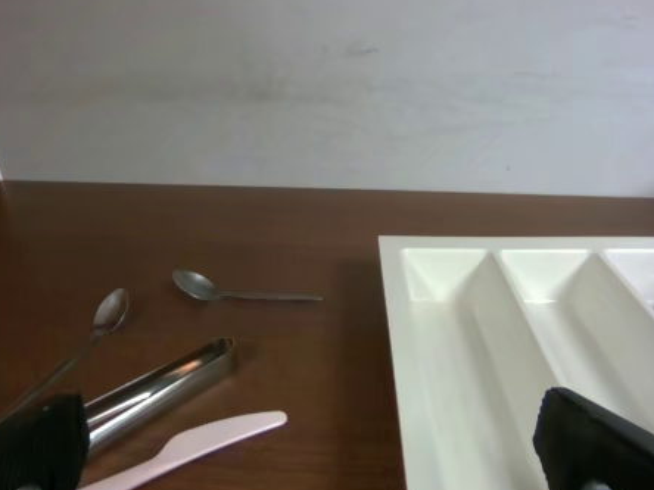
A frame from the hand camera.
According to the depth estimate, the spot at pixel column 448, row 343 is 378 mm from the camera.
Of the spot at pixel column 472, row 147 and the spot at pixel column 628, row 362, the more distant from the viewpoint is the spot at pixel column 472, row 147.
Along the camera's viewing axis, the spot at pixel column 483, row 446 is 297 mm out.
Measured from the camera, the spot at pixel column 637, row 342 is 329 mm away.
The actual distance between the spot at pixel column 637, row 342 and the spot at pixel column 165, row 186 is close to 561 mm.
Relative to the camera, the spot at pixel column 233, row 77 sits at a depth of 575 mm.
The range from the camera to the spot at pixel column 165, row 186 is 653 mm.
